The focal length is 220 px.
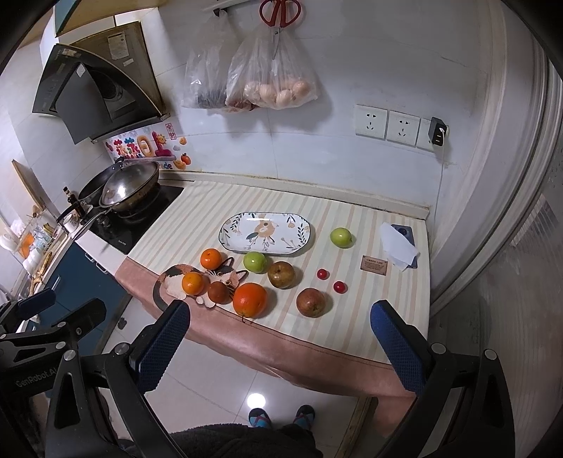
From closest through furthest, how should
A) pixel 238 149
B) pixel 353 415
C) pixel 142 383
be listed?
1. pixel 142 383
2. pixel 238 149
3. pixel 353 415

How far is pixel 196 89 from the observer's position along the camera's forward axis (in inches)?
17.69

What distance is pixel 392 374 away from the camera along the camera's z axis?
0.357 meters

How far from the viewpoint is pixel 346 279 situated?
52.7 cm

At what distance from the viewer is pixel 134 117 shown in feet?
2.074

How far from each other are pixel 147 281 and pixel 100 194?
65.3cm

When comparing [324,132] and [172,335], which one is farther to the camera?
[324,132]

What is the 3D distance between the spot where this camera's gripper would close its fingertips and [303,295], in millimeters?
348

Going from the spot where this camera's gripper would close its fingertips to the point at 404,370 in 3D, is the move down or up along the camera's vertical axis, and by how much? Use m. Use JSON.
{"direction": "down", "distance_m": 0.021}

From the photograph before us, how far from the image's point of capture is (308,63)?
1.337ft

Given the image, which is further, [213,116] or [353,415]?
[353,415]

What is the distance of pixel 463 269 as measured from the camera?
479 mm

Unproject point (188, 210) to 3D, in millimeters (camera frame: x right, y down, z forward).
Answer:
(-358, -111, 793)

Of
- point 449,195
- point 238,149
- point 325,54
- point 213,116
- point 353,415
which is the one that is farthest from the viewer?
point 353,415

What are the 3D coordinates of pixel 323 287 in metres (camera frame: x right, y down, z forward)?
(0.107, 0.120, 0.522)

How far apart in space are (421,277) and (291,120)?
1.899ft

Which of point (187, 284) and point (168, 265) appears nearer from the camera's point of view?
point (187, 284)

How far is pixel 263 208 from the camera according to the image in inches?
29.22

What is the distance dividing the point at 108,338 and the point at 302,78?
197.7 cm

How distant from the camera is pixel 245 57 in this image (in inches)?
15.28

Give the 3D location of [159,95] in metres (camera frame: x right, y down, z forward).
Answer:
(-0.468, -0.556, 0.611)

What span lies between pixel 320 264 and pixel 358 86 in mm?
481

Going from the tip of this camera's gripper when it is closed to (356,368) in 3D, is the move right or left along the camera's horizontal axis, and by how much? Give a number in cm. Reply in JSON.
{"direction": "right", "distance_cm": 16.2}

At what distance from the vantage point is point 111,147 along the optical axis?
98.8 centimetres

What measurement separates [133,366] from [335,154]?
26.25 inches

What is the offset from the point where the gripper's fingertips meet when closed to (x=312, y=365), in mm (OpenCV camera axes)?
(67, 232, 273)

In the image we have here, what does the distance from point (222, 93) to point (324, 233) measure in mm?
496
